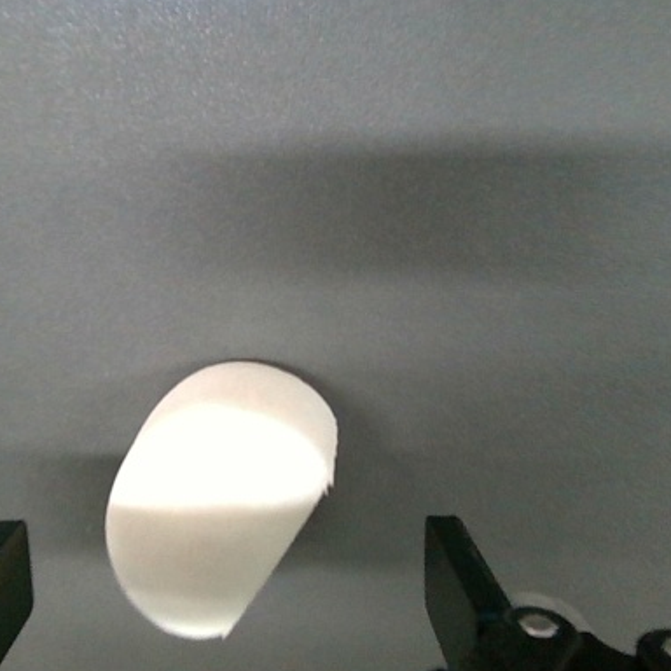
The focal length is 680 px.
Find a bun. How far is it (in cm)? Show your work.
Location: (219, 495)
Edge pixels: (135, 605), (292, 374)
Size in pixels = √((292 - 135)² + (605 - 374)²) = 279 px
True size ≈ 6.5 cm
Depth = focal length · true size / size in pixels = 680 · 6.5 / 279 = 15.8 cm
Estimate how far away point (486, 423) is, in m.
0.179
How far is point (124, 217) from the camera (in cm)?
16.9
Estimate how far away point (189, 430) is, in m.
0.150
